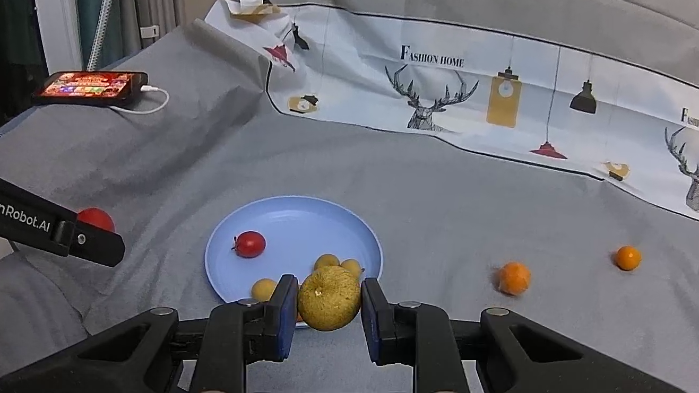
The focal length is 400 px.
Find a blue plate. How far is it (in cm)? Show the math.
Pixel: (302, 228)
Edge pixels: (204, 257), (371, 229)
Size in pixels = sqrt((371 - 204)**2 + (257 - 229)**2) = 169 px
Physical size ~ 19.6 cm
Distance = focal length * physical size / size in pixels = 400 * 19.6 / 169 = 46.4 cm
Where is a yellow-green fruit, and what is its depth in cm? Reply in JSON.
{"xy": [329, 295], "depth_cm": 12.6}
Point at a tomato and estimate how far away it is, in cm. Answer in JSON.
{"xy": [249, 245], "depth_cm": 44.0}
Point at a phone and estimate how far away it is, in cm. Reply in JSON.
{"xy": [105, 89], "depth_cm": 43.0}
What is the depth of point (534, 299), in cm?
41.2
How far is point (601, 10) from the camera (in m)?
0.57
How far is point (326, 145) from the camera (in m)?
0.66
